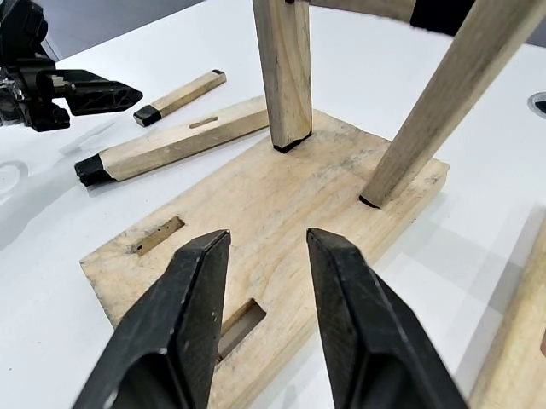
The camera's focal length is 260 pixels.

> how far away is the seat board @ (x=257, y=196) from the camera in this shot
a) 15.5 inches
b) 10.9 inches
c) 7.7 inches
c
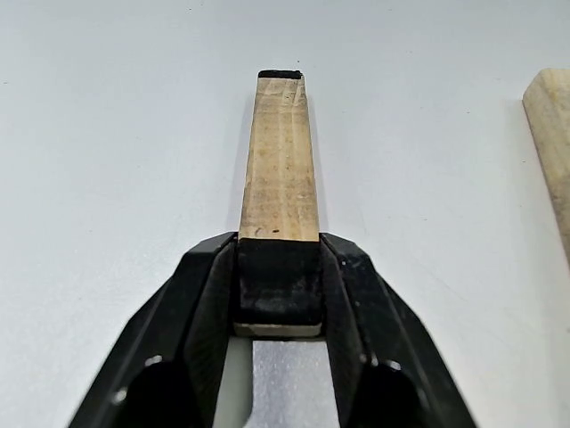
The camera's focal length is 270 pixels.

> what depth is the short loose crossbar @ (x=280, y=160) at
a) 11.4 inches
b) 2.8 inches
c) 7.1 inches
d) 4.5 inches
d
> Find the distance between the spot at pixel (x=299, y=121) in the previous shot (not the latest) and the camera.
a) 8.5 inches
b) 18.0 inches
a
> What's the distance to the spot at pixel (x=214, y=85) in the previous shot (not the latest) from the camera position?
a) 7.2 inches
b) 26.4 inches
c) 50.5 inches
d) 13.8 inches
d
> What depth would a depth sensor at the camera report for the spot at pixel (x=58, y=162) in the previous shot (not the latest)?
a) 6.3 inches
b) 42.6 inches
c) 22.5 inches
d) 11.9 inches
d
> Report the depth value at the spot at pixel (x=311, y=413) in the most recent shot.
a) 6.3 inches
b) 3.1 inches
b
